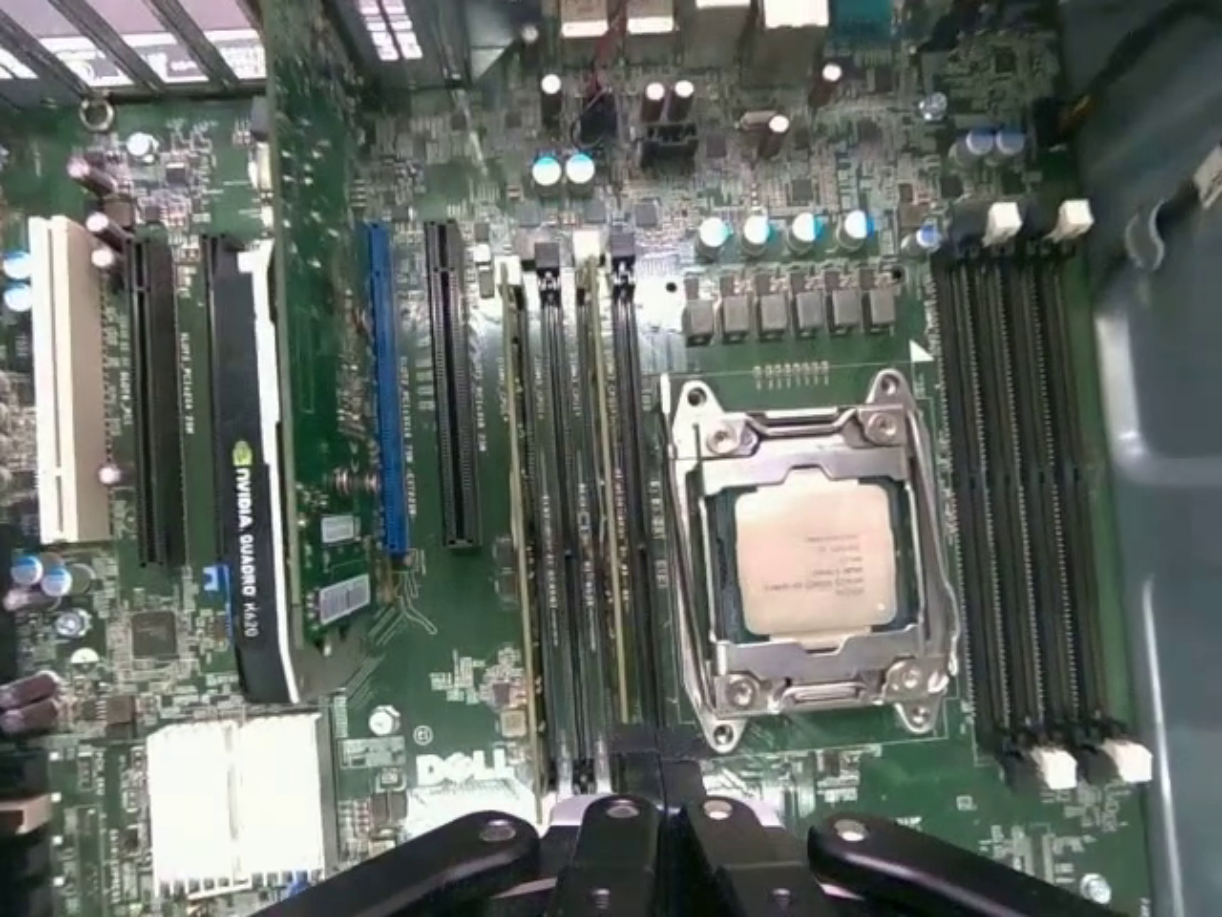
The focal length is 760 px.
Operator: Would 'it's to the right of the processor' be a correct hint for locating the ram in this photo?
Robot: No
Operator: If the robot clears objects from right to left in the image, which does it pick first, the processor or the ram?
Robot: The processor
